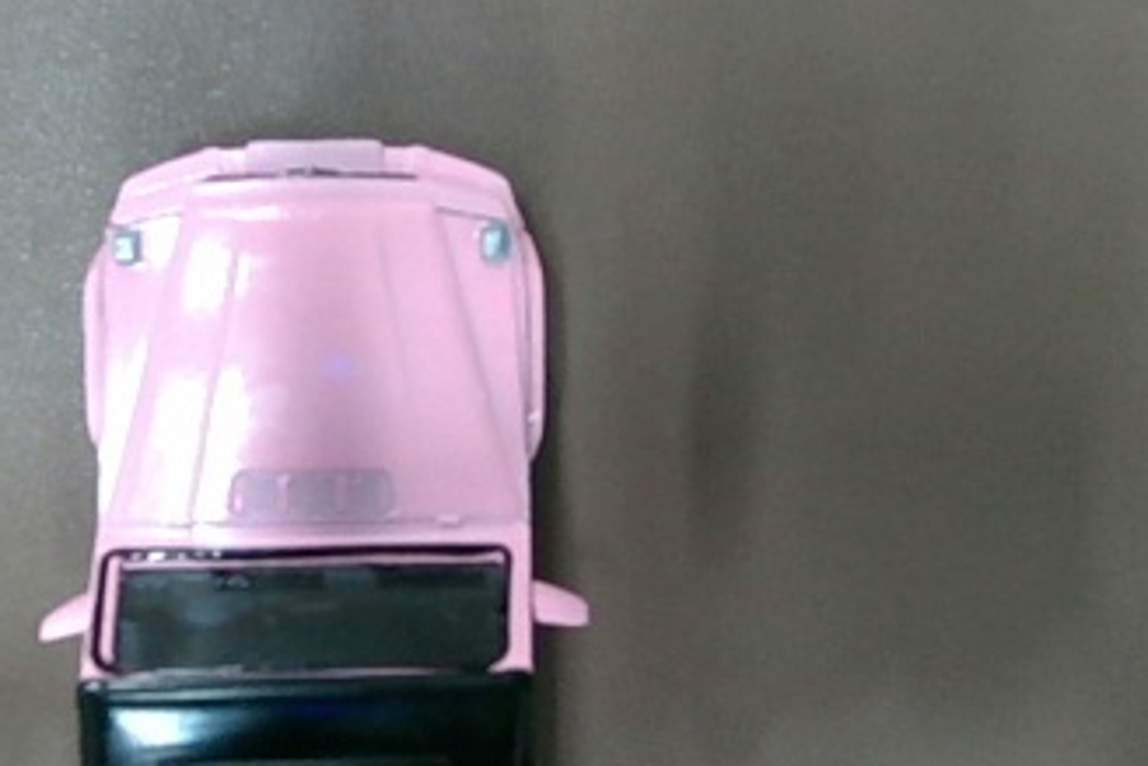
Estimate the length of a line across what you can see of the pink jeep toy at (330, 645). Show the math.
True size ≈ 4.3 cm
Edges: (82, 648), (530, 644)
Size in the image = √((530 - 82)² + (648 - 644)²) = 448 px
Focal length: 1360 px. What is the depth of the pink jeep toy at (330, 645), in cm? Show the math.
Distance = focal length · true size / size in the image = 1360 · 4.3 / 448 = 13.1 cm
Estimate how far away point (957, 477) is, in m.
0.174
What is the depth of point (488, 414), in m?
0.147
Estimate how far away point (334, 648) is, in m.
0.131
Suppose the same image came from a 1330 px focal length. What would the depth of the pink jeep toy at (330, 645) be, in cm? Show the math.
Distance = focal length · true size / size in the image = 1330 · 4.3 / 448 = 12.8 cm
